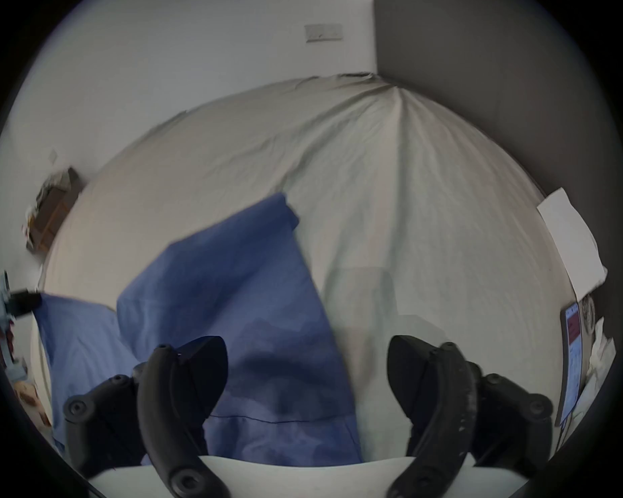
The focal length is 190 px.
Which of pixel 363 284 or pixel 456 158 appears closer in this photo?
pixel 363 284

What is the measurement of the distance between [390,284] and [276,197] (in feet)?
0.41

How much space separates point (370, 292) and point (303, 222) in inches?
3.21

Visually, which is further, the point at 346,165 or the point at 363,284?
the point at 346,165

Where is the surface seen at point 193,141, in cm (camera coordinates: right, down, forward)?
(-28.4, -26.1, 35.4)

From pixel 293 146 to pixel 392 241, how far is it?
195mm

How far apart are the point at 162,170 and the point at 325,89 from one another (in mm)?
525

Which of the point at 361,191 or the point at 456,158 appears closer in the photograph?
the point at 361,191

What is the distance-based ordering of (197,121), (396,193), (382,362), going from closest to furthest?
(382,362)
(396,193)
(197,121)

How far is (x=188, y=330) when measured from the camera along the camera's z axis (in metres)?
0.12

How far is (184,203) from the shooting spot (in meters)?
0.21

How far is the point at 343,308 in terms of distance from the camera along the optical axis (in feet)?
0.40

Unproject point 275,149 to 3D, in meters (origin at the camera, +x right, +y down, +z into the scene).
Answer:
(-0.051, -0.143, 0.247)

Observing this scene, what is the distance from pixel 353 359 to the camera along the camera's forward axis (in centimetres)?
10.2

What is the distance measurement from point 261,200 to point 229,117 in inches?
17.26

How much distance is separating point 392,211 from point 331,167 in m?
0.09

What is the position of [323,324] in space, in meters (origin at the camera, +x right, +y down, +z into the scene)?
(0.008, 0.048, 0.114)

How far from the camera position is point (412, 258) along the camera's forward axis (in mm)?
134

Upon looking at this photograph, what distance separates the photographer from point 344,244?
0.15 metres

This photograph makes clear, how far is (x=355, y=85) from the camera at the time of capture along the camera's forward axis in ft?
1.61

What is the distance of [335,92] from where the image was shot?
1.406 ft

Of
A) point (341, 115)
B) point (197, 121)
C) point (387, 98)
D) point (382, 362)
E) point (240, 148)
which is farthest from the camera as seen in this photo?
point (197, 121)

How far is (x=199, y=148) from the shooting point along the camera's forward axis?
0.31m
